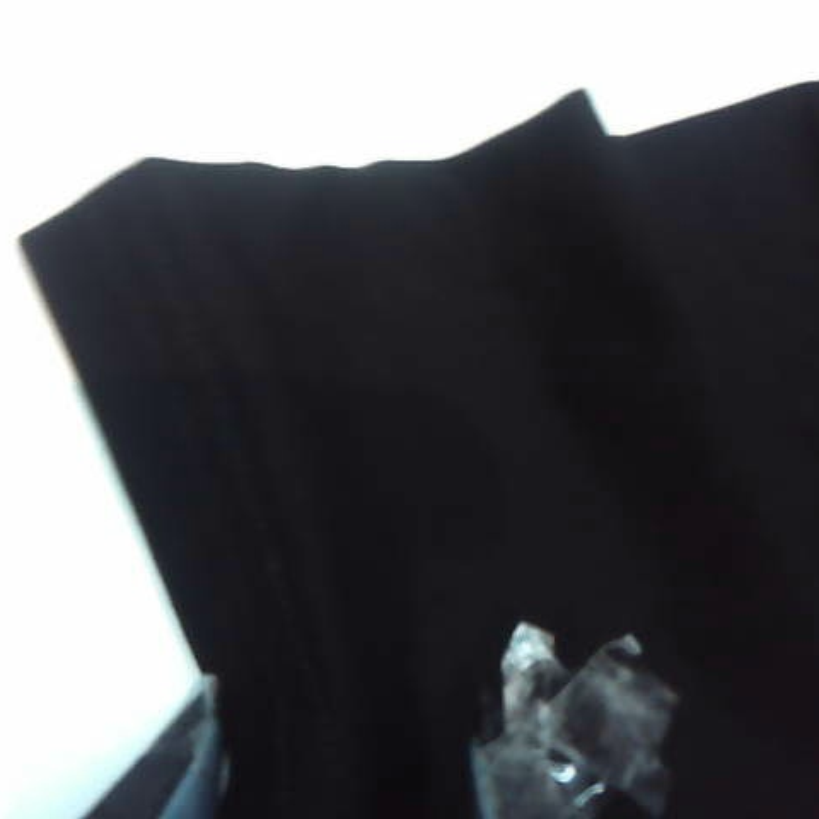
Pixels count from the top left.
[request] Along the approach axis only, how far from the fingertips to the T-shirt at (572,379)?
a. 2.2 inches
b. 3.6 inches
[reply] a
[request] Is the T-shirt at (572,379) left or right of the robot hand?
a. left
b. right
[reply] b
